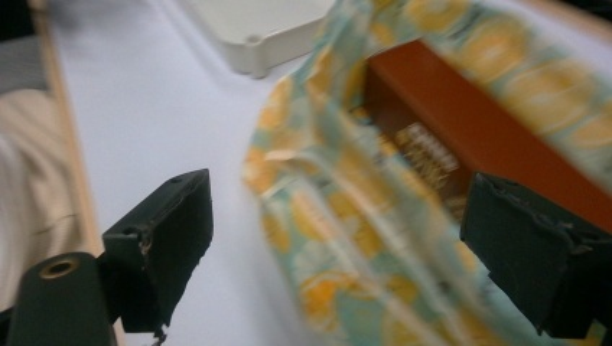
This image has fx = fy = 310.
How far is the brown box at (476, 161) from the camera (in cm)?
18.2
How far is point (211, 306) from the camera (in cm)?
18.0
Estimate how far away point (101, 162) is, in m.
0.244
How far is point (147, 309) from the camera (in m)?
0.067
